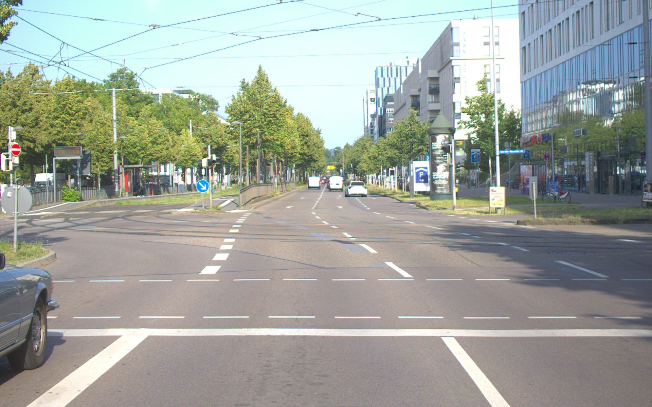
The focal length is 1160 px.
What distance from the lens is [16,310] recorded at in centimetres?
819

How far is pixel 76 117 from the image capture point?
7353cm

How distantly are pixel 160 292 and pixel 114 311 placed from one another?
6.65 ft

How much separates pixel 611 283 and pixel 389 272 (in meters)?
3.53

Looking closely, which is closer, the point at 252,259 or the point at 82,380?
the point at 82,380

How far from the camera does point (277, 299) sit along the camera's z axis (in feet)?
48.3

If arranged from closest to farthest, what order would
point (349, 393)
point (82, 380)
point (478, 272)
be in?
1. point (349, 393)
2. point (82, 380)
3. point (478, 272)

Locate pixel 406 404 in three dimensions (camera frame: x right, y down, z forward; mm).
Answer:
(570, 1415, 8052)

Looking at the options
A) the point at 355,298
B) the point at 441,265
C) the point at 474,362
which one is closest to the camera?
the point at 474,362

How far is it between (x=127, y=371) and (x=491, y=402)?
304 centimetres

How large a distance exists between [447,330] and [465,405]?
13.1 ft

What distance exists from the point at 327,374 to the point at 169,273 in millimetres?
9753

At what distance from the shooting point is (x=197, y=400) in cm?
810

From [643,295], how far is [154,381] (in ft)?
27.7

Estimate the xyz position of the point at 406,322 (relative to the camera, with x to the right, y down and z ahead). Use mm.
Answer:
(894, 1319, 12527)

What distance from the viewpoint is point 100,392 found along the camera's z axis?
8264 mm

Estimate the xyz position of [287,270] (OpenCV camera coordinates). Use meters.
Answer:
(-0.60, 1.15, 18.99)

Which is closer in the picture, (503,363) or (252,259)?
(503,363)

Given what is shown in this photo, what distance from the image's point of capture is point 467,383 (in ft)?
29.0

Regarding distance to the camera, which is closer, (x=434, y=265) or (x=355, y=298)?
(x=355, y=298)

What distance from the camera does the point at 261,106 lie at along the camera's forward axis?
241 feet

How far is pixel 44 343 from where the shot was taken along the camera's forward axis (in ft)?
30.2

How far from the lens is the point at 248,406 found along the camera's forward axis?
7937mm
